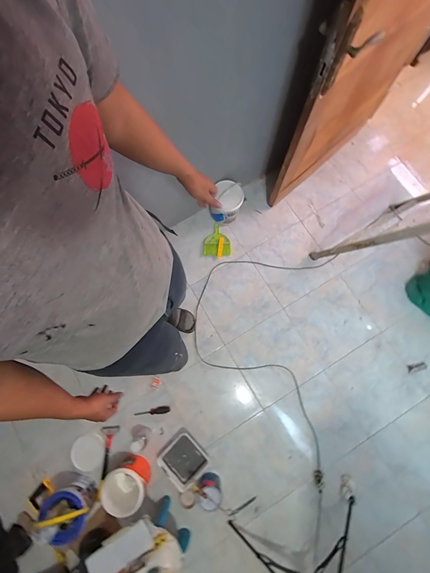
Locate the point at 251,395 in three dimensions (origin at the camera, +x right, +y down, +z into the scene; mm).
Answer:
(195, 590, 1444)

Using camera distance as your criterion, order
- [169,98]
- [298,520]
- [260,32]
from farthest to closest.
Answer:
[298,520], [169,98], [260,32]

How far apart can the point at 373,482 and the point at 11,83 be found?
6.165 feet

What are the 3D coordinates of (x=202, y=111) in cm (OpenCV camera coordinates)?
(-5.0, -71.2, 108.9)

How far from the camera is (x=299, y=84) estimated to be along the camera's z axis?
3.346 ft

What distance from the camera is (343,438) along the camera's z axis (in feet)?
4.517

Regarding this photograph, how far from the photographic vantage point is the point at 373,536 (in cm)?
131.8

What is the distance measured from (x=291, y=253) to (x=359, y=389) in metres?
0.834

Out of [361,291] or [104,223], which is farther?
[361,291]

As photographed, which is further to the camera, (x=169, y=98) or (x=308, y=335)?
(x=308, y=335)

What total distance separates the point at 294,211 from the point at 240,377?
40.92 inches

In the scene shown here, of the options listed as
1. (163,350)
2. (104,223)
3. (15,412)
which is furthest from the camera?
(163,350)

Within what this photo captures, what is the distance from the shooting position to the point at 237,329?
1520 millimetres

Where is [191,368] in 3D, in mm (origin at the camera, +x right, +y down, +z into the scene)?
(-129, 454, 1484)

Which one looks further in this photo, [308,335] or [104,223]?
[308,335]

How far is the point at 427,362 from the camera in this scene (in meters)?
1.452

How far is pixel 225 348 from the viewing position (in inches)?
59.03

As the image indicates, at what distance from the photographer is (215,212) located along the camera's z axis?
1.535m

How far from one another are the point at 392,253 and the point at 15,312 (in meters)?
1.808

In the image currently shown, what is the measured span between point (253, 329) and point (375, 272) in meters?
0.789

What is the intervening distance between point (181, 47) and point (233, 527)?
2.063m

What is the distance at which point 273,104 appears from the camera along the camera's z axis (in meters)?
1.133

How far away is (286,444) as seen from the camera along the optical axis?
139.2cm
